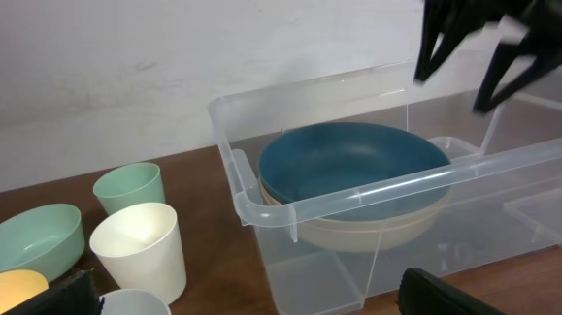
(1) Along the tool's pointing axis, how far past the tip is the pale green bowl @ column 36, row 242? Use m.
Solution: 0.261
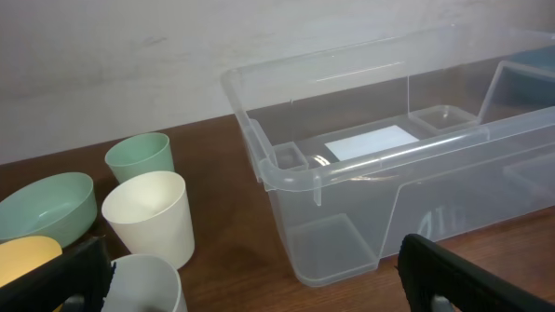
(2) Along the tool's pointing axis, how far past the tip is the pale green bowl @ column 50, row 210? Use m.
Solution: 0.261
